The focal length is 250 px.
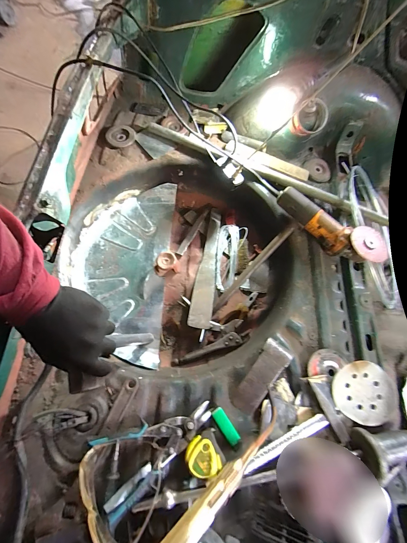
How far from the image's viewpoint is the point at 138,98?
0.855 m

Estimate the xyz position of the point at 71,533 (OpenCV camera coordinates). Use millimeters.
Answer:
(-223, 444, 431)

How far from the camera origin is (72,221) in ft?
2.281

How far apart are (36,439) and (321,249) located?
0.773 m

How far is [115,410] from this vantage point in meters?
0.510

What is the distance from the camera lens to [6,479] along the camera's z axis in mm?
468

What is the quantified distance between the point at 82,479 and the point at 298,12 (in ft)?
3.565

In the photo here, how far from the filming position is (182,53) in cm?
71.1

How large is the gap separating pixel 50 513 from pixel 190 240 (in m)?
0.674

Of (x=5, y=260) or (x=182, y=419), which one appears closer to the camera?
(x=5, y=260)

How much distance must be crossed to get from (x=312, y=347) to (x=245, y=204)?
0.507 meters

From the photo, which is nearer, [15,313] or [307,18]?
[15,313]

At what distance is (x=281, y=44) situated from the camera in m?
0.675

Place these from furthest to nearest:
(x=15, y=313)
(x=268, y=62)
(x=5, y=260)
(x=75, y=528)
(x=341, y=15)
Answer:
(x=268, y=62), (x=341, y=15), (x=75, y=528), (x=15, y=313), (x=5, y=260)

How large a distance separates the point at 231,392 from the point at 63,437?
33.7 cm

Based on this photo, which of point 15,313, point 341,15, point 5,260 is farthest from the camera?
point 341,15

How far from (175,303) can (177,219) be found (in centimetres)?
29.6

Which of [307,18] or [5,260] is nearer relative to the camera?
[5,260]

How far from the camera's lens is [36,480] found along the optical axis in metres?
0.469

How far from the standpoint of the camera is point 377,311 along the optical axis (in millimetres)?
836

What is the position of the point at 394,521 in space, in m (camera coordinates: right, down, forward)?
(0.352, 0.461, 0.468)

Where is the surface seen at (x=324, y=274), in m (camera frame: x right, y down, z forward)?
(0.318, 0.007, 0.667)

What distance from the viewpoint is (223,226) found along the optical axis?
83.3 cm
